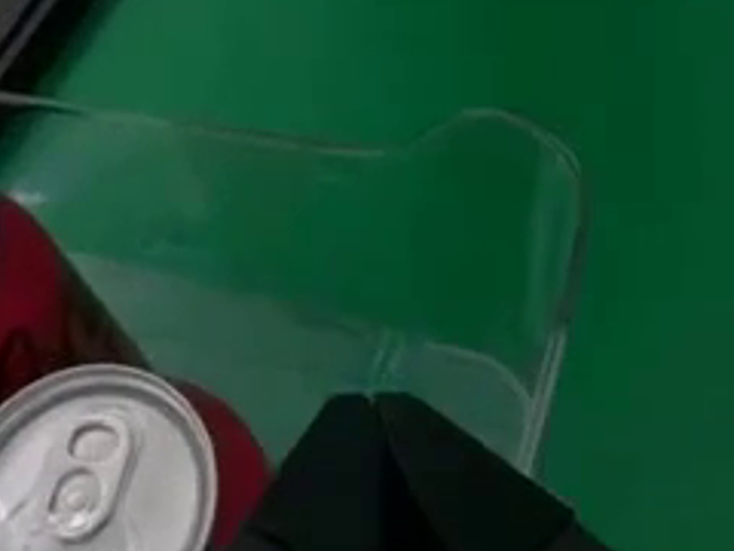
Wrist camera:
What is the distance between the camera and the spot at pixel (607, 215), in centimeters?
34.1 cm
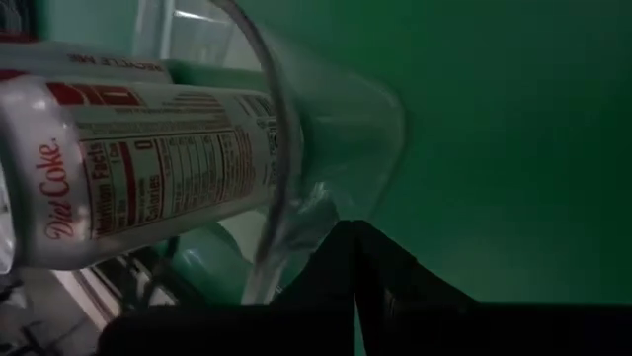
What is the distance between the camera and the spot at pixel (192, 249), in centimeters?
26.6 cm
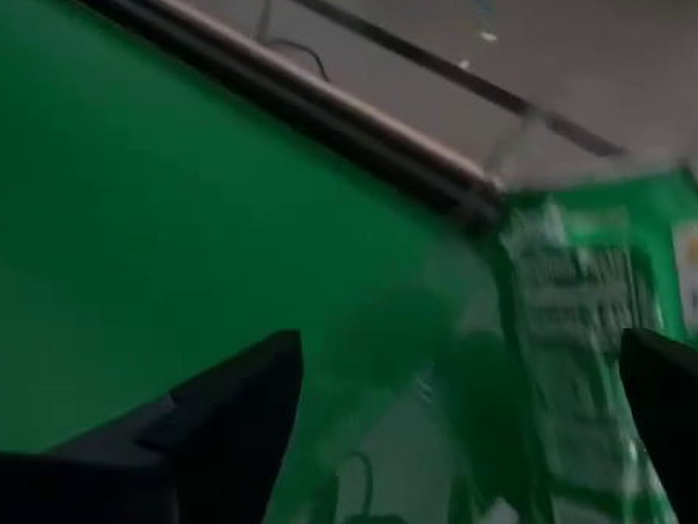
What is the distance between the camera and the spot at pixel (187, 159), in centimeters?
27.2 cm
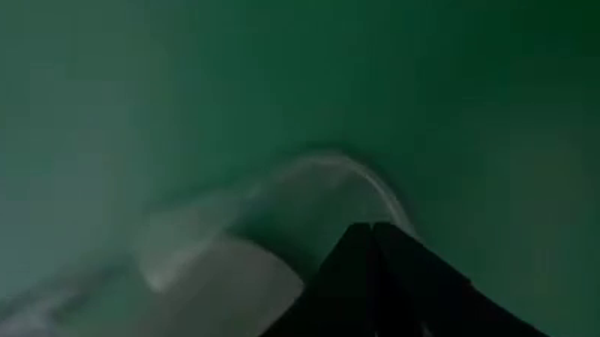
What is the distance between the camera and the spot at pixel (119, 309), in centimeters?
28.2 cm
